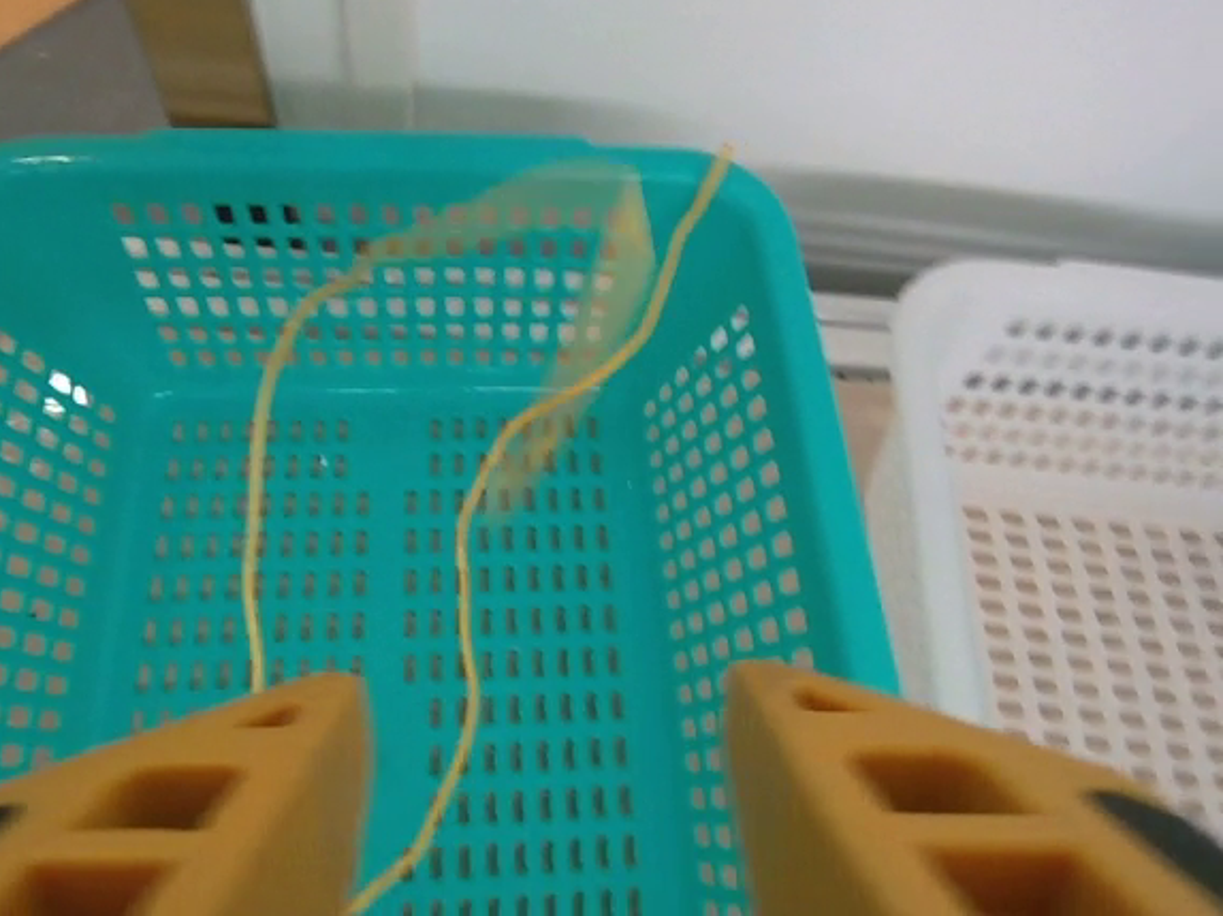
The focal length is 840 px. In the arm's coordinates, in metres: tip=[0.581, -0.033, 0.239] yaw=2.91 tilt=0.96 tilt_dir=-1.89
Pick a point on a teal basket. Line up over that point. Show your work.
Teal basket: pixel (86, 297)
Spot straight below the gripper: (461, 800)
Gap right in the image ≈ -0.134 m
Gap up in the image ≈ 0.146 m
Image right, in the arm's axes = (cos(yaw), sin(yaw)) = (cos(2.91), sin(2.91)) = (-0.973, 0.230)
Image up, in the arm's axes = (-sin(yaw), cos(yaw)) = (-0.230, -0.973)
Move = gap right × image right + gap up × image up = -0.134 × (-0.973, 0.230) + 0.146 × (-0.230, -0.973) = (0.097, -0.173) m
Target = tip + move = (0.581, -0.033) + (0.097, -0.173) = (0.678, -0.206) m
Length of the move = √(0.097² + (-0.173)²) = 0.198 m
Lined up before the move (within 0.02 m)? 0.198 ≥ 0.02, so no
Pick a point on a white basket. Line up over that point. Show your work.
White basket: pixel (1044, 494)
Spot straight below the gripper: (461, 800)
Gap right in the image ≈ 0.236 m
Gap up in the image ≈ 0.116 m
Image right, in the arm's axes = (cos(yaw), sin(yaw)) = (cos(2.91), sin(2.91)) = (-0.973, 0.230)
Image up, in the arm's axes = (-sin(yaw), cos(yaw)) = (-0.230, -0.973)
Move = gap right × image right + gap up × image up = 0.236 × (-0.973, 0.230) + 0.116 × (-0.230, -0.973) = (-0.256, -0.059) m
Target = tip + move = (0.581, -0.033) + (-0.256, -0.059) = (0.325, -0.092) m
Length of the move = √((-0.256)² + (-0.059)²) = 0.263 m
Lined up before the move (within 0.02 m)? 0.263 ≥ 0.02, so no
